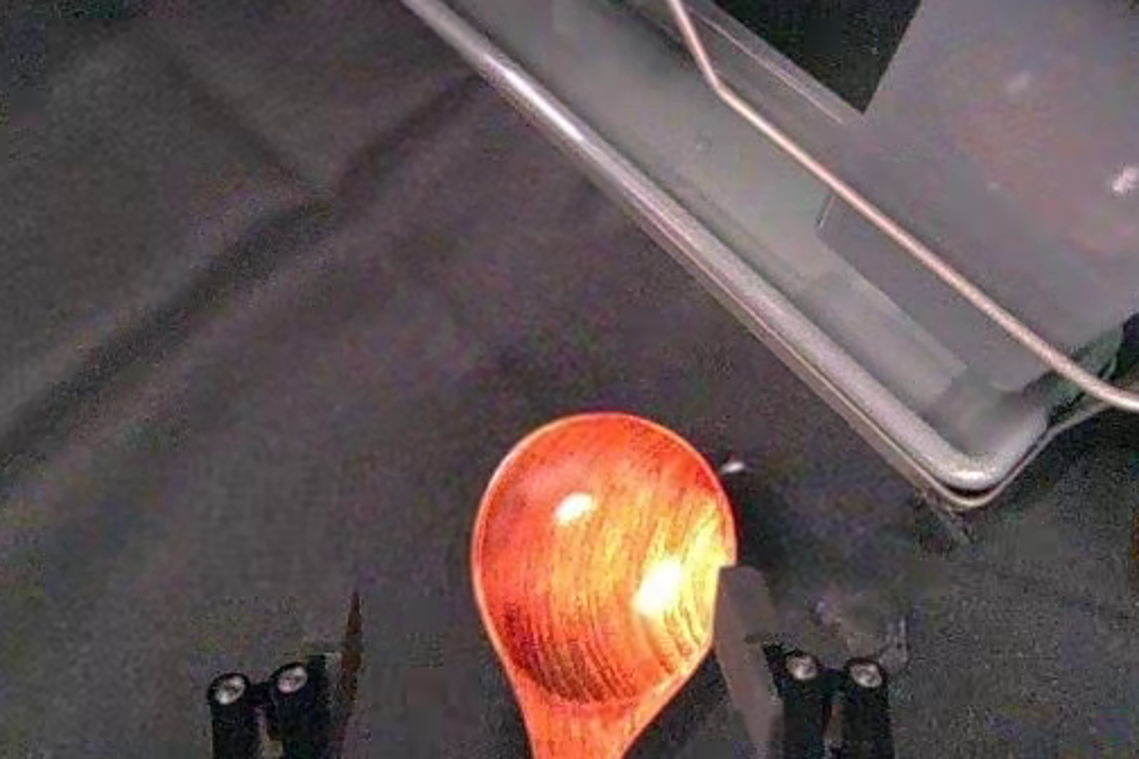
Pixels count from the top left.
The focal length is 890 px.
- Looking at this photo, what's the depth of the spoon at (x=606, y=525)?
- 21.0 centimetres
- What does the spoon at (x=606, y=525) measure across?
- 6.0 centimetres
